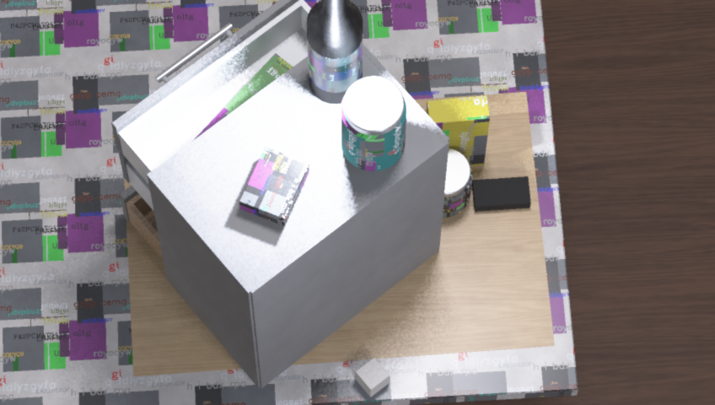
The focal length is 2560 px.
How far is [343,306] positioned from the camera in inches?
151.73

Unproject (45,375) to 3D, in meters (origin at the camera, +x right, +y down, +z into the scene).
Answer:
(-0.476, 0.264, 3.899)

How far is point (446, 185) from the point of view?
3914 mm

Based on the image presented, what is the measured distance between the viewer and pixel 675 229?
4846 mm

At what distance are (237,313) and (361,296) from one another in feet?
0.931

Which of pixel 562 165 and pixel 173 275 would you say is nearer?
pixel 173 275

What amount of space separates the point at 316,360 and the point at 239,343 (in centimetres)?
16.4

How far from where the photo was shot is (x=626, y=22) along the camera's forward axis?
16.432 feet

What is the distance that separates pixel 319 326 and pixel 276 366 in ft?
0.295

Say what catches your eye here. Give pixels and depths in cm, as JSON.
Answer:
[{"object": "box", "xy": [274, 186], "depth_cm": 352.7}, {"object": "cube", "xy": [372, 376], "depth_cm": 386.1}]

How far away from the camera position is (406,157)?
357.5cm

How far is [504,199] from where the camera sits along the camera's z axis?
398.6 centimetres

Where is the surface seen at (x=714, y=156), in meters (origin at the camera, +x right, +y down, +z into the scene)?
(0.684, -0.088, 4.902)

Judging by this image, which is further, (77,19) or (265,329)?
(77,19)

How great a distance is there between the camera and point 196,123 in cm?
370.4

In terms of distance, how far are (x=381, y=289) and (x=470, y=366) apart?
179 mm

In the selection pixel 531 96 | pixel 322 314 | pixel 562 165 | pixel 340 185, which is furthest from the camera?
pixel 562 165

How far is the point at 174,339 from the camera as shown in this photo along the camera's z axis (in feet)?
12.863
